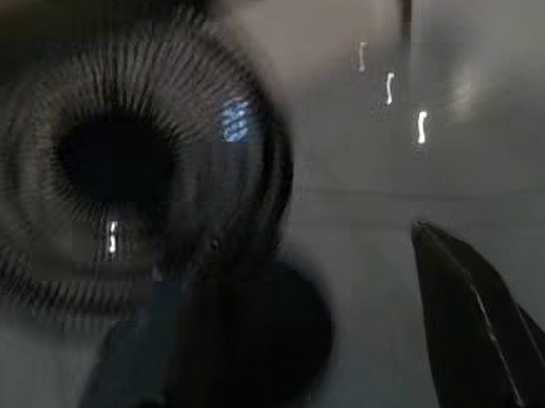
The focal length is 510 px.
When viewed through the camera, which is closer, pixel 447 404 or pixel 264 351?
pixel 447 404

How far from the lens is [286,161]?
493mm

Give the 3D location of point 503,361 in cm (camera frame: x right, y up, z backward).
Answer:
(3.3, -2.3, -7.4)

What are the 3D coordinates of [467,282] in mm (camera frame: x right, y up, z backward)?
(33, -13, -86)

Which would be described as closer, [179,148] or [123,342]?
[123,342]

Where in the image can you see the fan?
[96,168]

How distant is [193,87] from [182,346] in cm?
41.3

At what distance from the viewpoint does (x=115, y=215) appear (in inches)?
19.30

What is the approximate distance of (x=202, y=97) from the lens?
47.0 cm

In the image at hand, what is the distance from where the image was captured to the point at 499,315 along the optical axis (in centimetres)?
8.0

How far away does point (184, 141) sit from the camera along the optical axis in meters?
0.487

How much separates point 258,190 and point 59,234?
0.193 meters

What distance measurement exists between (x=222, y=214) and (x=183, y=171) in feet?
0.188

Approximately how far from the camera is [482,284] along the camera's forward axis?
0.279ft

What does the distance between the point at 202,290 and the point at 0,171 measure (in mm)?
423

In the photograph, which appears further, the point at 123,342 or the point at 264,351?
the point at 264,351

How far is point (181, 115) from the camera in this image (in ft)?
1.566

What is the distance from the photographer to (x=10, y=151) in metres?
0.444
